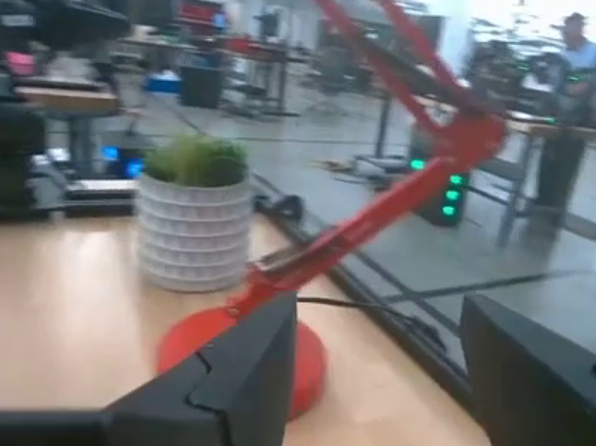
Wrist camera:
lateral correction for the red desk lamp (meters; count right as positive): 0.097
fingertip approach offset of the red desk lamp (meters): 0.293
